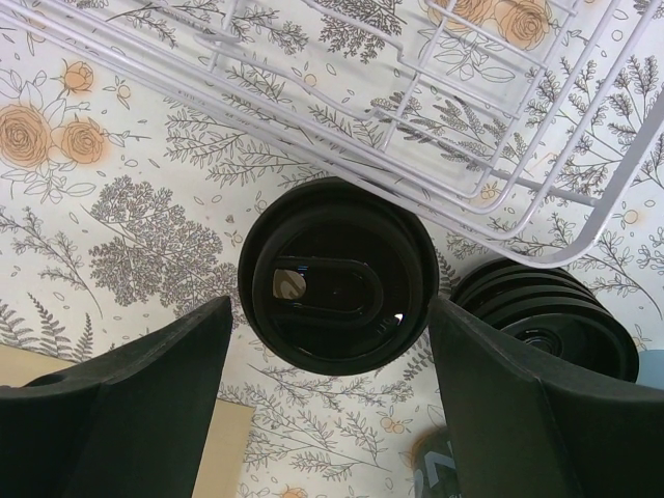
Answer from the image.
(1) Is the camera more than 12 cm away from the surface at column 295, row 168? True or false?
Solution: true
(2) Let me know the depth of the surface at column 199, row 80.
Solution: The surface at column 199, row 80 sits about 25.2 cm away.
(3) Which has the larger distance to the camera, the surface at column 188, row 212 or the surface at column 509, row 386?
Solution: The surface at column 188, row 212 lies farther out.
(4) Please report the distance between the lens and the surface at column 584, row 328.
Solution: Depth: 20.4 cm.
